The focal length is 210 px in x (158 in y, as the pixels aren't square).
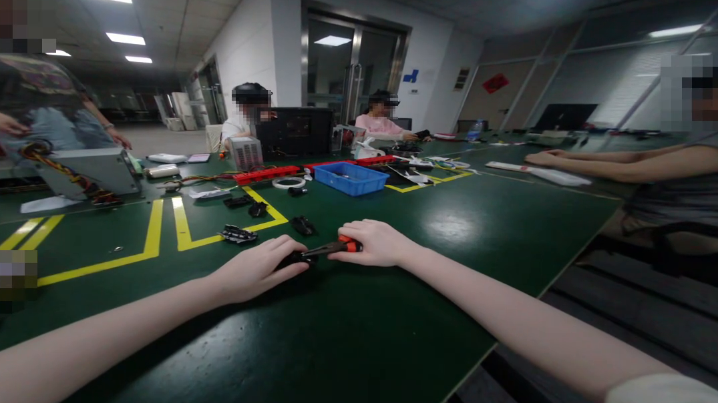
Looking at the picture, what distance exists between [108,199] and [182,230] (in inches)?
10.05

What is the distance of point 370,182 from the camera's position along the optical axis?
600 millimetres

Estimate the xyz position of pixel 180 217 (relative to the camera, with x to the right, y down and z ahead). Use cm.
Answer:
(-38.1, 5.0, 38.9)

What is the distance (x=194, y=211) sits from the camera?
1.369 ft

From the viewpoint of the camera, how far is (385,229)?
0.345 m

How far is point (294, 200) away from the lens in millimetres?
531

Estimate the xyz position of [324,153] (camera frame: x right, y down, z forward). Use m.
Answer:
(-0.172, -0.313, 1.035)

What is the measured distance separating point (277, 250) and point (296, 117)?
81.5cm

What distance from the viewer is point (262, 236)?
359 mm

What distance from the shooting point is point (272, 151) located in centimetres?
94.2

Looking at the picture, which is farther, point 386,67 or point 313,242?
point 386,67

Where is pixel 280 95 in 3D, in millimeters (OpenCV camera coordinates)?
(-1017, -1870, 2575)

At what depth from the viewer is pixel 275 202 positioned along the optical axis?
507 mm

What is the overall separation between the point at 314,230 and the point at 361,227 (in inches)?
4.40

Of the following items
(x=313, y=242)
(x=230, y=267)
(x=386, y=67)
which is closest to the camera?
(x=230, y=267)

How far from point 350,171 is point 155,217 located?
561 mm

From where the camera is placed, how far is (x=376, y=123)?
6.246 feet

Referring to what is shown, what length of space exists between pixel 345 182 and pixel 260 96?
3.113 feet

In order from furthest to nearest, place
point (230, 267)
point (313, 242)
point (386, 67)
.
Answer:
point (386, 67)
point (313, 242)
point (230, 267)

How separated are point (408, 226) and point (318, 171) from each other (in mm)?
904

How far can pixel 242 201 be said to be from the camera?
47.9cm
